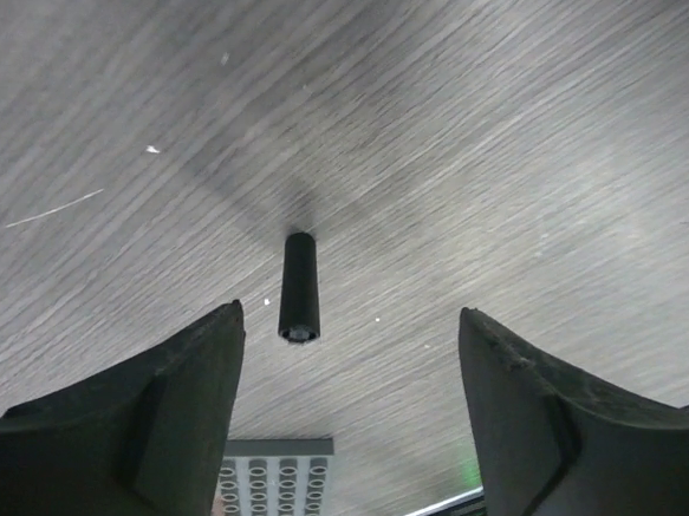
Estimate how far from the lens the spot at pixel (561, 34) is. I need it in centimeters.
Maybe 13.4 centimeters.
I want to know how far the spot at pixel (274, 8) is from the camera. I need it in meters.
0.126 meters from the camera.
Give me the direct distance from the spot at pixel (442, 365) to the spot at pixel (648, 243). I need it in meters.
About 0.100 meters, straight-line.
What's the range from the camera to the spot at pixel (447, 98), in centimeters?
I'd estimate 14.5 centimeters.
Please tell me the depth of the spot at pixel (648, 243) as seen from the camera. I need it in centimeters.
Close to 18.9 centimeters.
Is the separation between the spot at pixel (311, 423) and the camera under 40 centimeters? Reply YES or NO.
YES.
